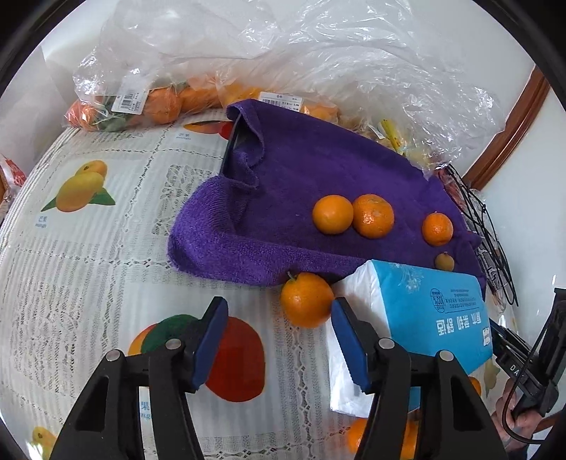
breadth of the orange at [307, 299] (cm):
3
the small yellowish fruit at [444, 262] vs the blue tissue pack at [425, 311] nearer:
blue tissue pack
distance from camera to the orange at [307, 299] (cm):
12
